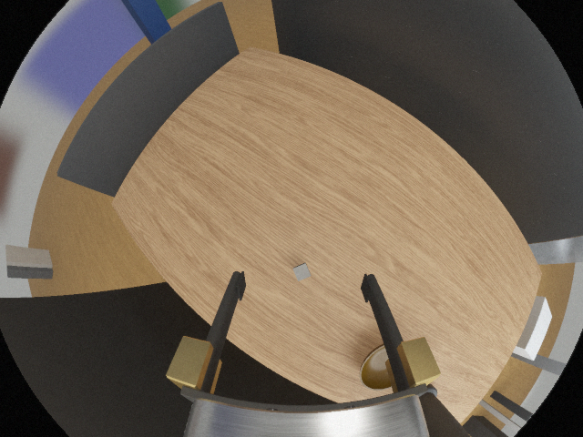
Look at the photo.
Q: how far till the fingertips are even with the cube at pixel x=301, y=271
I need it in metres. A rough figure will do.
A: 0.08 m
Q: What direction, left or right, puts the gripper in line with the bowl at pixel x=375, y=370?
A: Right
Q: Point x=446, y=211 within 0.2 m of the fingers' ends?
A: No
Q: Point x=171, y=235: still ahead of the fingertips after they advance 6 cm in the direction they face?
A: Yes
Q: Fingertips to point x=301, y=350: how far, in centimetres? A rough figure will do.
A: 18 cm
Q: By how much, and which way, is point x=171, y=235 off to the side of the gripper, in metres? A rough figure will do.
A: Left 0.23 m
